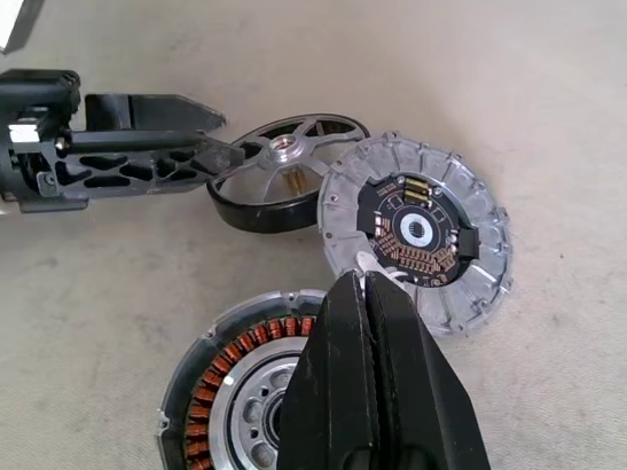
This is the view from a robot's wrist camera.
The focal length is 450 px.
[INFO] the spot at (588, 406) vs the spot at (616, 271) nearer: spot at (588, 406)
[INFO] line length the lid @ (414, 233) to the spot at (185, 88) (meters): 0.19
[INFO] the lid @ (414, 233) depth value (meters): 0.19
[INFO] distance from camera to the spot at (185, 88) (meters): 0.30
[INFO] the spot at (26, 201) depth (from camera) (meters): 0.19
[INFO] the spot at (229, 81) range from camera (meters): 0.30
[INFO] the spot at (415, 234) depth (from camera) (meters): 0.19
